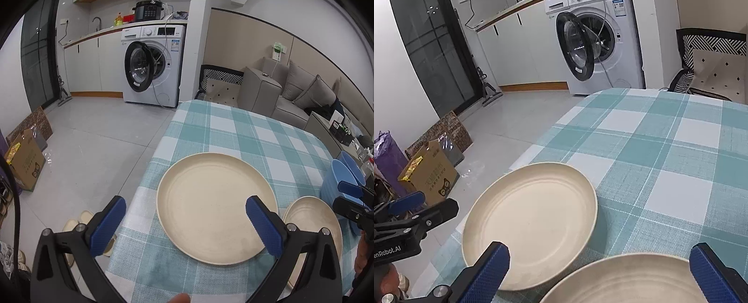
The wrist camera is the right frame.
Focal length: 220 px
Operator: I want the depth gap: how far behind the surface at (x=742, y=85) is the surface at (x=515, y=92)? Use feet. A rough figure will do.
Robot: Around 4ft deeper.
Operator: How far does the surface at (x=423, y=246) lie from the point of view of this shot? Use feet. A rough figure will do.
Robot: The camera is 3ft from the surface at (x=423, y=246).
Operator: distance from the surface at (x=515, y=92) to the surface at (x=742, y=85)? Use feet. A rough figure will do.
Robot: Roughly 7ft in a straight line.
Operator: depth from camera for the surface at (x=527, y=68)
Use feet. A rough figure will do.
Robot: 7ft or so.
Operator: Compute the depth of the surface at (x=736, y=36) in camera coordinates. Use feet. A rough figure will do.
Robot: Around 3ft.
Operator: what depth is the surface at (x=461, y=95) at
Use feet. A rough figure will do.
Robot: 8ft from the camera.
